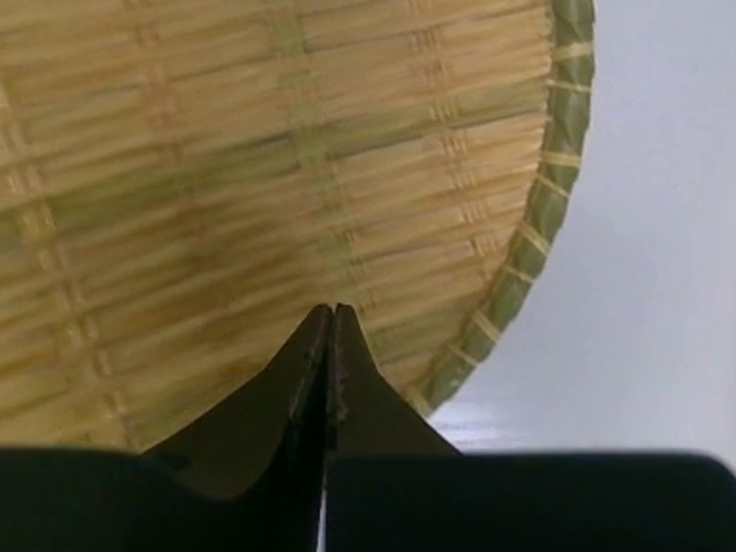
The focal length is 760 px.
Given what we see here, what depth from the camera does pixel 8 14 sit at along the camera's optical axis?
0.124 metres

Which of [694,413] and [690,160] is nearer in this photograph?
[690,160]

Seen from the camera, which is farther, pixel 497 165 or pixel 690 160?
pixel 690 160

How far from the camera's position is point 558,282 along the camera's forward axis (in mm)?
197

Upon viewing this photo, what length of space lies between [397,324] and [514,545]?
129 millimetres

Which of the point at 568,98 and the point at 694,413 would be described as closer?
the point at 568,98

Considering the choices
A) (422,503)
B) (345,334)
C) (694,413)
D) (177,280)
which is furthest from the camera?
(694,413)

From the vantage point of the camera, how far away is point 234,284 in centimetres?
15.1

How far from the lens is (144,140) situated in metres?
0.139

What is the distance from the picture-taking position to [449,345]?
0.163 metres

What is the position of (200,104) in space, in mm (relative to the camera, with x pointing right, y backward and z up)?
(-32, -141, 33)

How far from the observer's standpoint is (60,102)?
0.431ft

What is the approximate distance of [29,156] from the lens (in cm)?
13.1

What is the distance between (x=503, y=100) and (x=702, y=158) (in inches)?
3.12

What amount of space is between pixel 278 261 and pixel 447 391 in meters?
0.046

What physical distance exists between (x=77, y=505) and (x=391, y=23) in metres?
0.131

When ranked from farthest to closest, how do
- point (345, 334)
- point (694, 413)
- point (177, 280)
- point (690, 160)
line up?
1. point (694, 413)
2. point (690, 160)
3. point (177, 280)
4. point (345, 334)

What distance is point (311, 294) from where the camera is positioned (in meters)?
0.156

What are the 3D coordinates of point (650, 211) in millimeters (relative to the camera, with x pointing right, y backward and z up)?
(76, -202, 17)

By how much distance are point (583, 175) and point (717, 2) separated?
2.32 inches

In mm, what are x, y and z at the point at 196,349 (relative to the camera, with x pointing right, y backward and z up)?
(-34, -149, -14)

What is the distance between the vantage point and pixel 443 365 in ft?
0.532

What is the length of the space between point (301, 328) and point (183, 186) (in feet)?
0.126
